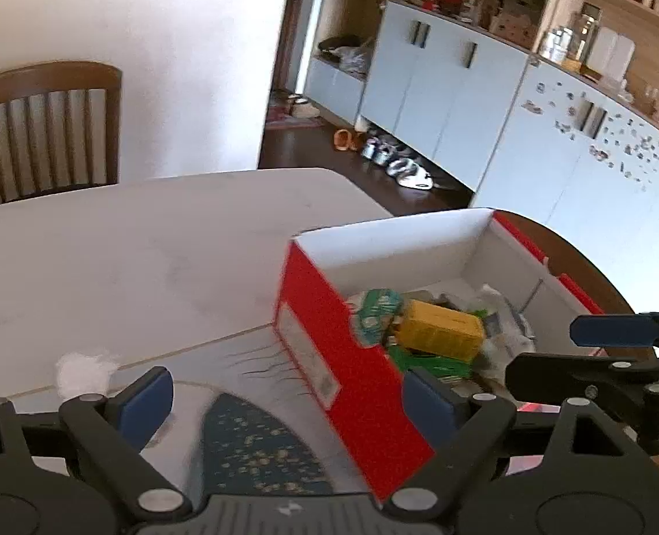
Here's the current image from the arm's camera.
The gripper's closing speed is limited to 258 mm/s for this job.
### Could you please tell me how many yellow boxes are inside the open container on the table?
One yellow box.

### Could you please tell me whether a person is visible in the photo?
No, there is no person visible in the photo.

### Please determine how far apart the spot at pixel (10, 255) and the spot at pixel (233, 38) are.
100.7 cm

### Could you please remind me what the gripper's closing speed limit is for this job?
The gripper's closing speed limit is 258 mm/s.

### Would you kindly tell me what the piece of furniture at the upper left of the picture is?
A wooden chair.

### Find the distance between the table located at (73, 266) and the red box located at (338, 369).
30.1 cm

### distance from camera to the spot at pixel (588, 152)?
161.2 cm

### Find the distance between the spot at pixel (82, 364) and the spot at pixel (588, 152).
196.5 cm

